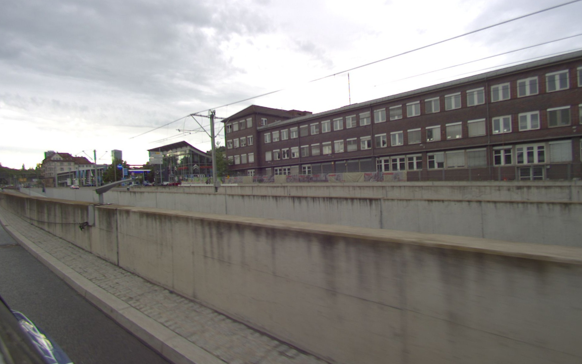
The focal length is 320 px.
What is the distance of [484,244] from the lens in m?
9.85

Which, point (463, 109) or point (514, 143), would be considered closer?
point (514, 143)

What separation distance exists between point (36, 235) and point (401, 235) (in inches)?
456

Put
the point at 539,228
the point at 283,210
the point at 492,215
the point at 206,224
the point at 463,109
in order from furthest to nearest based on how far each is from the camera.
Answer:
the point at 463,109
the point at 206,224
the point at 283,210
the point at 492,215
the point at 539,228

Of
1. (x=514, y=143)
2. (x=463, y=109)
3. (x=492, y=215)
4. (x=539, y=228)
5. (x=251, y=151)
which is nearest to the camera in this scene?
(x=539, y=228)

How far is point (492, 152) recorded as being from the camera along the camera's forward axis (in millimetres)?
38574

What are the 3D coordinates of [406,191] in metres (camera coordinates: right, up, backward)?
(8.04, -0.66, -22.02)

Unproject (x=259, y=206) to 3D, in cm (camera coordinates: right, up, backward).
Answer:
(-168, -127, -1701)

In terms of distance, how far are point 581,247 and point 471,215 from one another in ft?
8.75

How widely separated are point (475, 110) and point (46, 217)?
145 ft

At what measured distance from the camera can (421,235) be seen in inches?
439

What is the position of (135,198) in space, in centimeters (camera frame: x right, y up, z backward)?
(-1476, -152, -2989)

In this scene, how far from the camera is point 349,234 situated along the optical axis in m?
13.2

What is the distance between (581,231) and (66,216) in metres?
13.1

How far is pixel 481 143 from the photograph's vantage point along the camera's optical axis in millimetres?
39534

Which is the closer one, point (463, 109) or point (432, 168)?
point (463, 109)

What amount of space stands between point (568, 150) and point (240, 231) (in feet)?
121

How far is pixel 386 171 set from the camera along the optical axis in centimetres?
4870

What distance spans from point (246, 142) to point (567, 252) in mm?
65903

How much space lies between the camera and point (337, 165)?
55.0 meters

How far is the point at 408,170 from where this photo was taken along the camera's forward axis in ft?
152

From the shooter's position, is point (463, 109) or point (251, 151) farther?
point (251, 151)

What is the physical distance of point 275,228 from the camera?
1625cm
